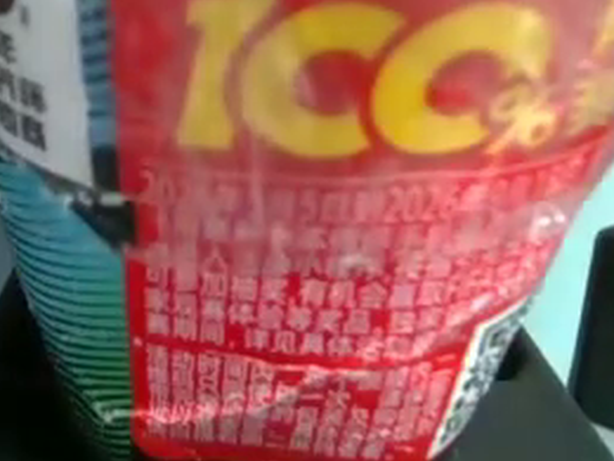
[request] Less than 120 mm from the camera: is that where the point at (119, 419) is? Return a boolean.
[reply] True
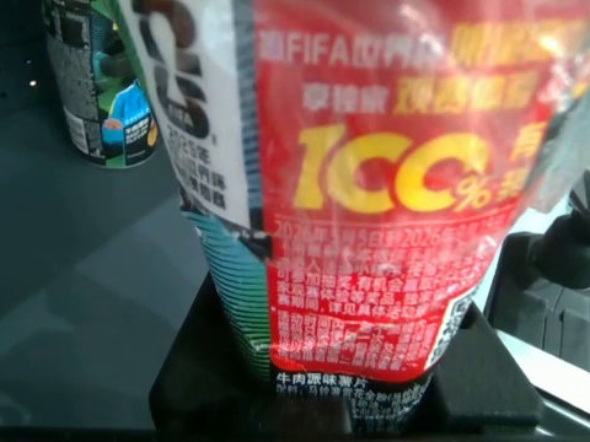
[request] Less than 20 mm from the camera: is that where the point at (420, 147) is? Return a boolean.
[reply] False
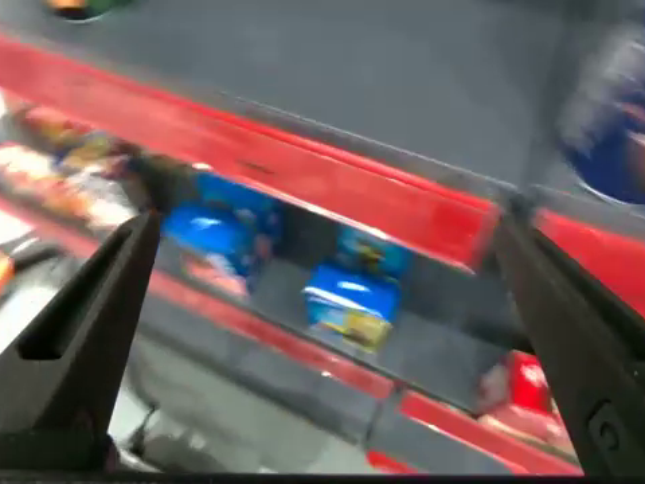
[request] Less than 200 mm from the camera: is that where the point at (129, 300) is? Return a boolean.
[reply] True
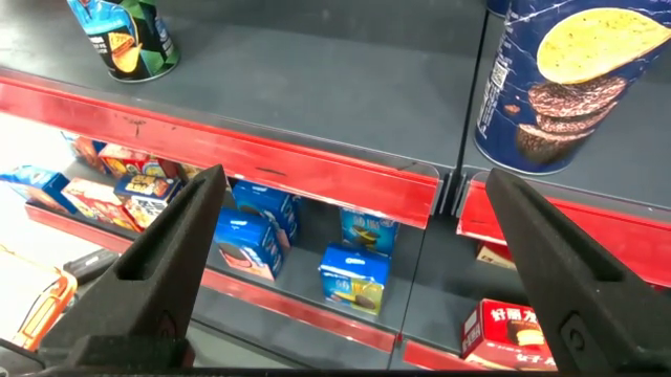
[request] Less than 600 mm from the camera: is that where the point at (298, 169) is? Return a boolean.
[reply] True
